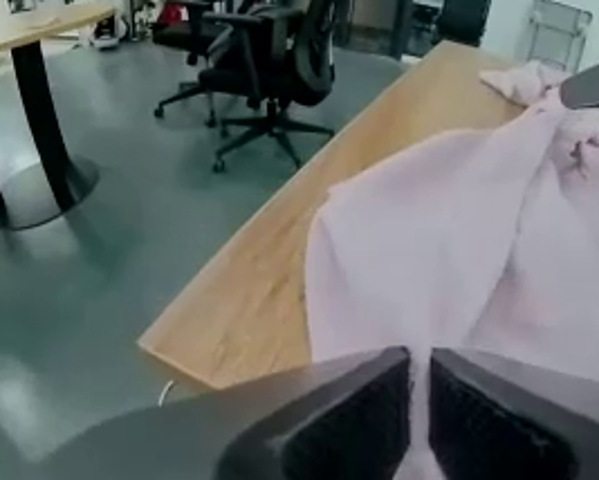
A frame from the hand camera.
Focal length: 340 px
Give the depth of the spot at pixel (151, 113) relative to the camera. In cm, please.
approximately 221.6 cm

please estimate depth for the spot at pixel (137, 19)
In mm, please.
approximately 3958 mm

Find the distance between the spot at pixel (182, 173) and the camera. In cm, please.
approximately 168.5 cm

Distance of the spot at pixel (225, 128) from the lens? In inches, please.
approximately 78.1 in

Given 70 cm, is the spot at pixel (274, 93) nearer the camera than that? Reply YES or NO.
NO

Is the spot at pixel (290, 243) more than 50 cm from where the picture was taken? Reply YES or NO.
NO

